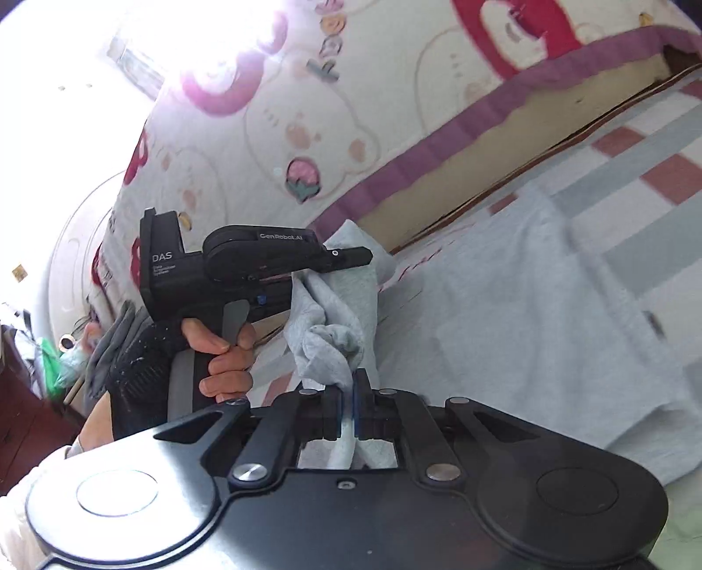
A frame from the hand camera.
Can you estimate how far the surface at [482, 159] is from the surface at [305, 119]? Report lengths in millimeters.
Answer:
275 mm
Estimate the distance between the camera and the surface at [482, 159]. Report lengths in millimeters.
Answer:
422 mm
camera distance: the surface at [620, 328] less than the surface at [305, 119]? Answer yes or no.
Answer:
Yes
The surface at [108, 197] and the surface at [247, 154]: which one is nearer to the camera?
Answer:
The surface at [247, 154]
how far apart the surface at [247, 154] and the surface at [533, 88]
Report lengths in millimeters.
Answer:
458 mm
Tell me the distance from the camera to the surface at [533, 88]. Report lengths in millimeters.
Answer:
311 mm
